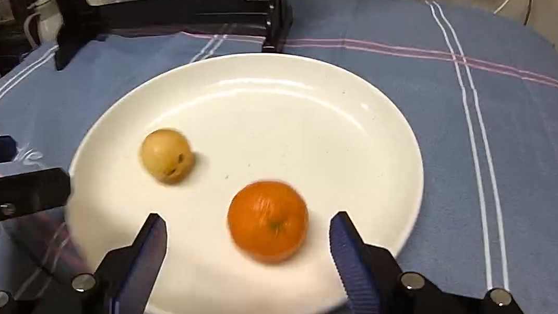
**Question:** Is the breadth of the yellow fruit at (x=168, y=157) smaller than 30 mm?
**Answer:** no

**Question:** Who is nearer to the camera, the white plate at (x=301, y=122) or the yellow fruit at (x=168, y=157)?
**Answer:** the yellow fruit

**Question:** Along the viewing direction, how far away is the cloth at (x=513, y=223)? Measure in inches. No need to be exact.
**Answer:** about 7 in

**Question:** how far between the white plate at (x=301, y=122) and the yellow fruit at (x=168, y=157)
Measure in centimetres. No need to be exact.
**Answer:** about 12 cm

